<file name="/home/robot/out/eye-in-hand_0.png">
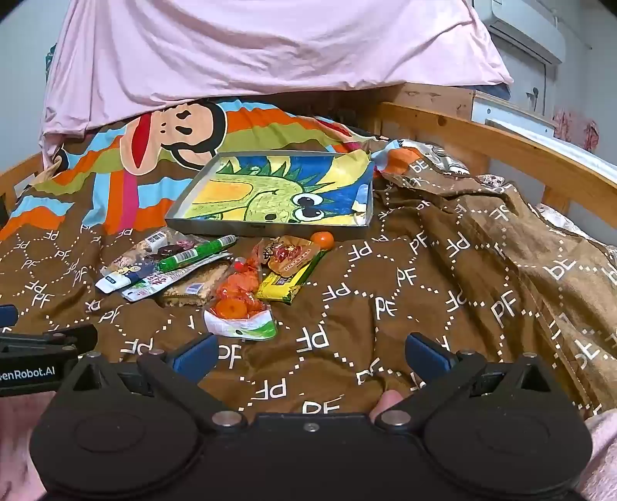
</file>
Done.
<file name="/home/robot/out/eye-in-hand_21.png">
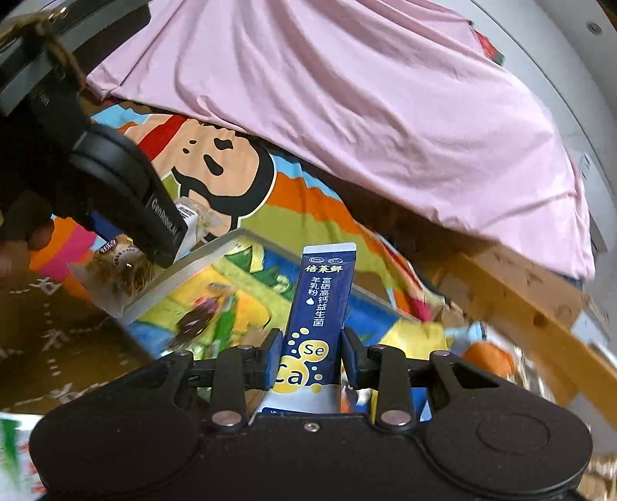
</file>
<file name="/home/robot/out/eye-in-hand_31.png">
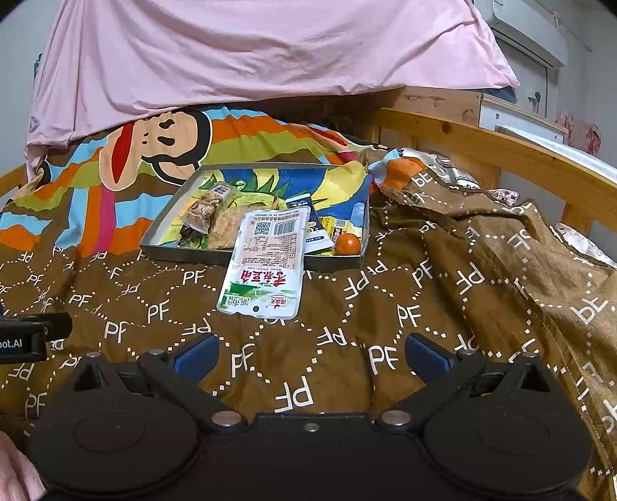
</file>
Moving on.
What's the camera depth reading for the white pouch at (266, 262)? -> 35 cm, roughly.
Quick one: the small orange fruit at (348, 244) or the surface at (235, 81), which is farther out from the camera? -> The farther one is the surface at (235, 81).
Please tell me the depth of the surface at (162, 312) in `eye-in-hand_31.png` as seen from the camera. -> The camera is 31 cm from the surface at (162, 312) in `eye-in-hand_31.png`.
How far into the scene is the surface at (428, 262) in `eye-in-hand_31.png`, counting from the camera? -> Looks like 33 cm.
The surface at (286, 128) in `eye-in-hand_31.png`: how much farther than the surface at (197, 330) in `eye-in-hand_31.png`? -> Depth difference is 35 cm.
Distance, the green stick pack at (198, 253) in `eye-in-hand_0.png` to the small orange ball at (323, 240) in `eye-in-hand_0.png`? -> Just about 18 cm.
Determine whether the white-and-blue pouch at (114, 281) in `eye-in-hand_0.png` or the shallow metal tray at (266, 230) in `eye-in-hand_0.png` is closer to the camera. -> The white-and-blue pouch.
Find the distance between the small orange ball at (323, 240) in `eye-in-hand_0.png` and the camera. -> Depth: 40 cm.
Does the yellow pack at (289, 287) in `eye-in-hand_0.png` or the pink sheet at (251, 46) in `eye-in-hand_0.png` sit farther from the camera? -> That would be the pink sheet.
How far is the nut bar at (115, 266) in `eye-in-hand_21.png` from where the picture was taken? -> Looks like 16 cm.
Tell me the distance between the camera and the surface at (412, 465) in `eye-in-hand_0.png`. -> The camera is 4 cm from the surface at (412, 465) in `eye-in-hand_0.png`.
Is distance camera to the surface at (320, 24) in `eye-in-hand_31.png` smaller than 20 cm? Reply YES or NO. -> NO
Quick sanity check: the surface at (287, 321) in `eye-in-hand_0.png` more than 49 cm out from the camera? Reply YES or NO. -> NO
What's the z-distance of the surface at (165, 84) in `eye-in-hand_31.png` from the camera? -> That's 61 cm.
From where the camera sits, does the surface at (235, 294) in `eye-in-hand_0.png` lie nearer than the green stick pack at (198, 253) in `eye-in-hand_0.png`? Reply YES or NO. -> YES
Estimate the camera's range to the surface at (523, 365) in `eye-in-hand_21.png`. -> I'd estimate 32 cm.
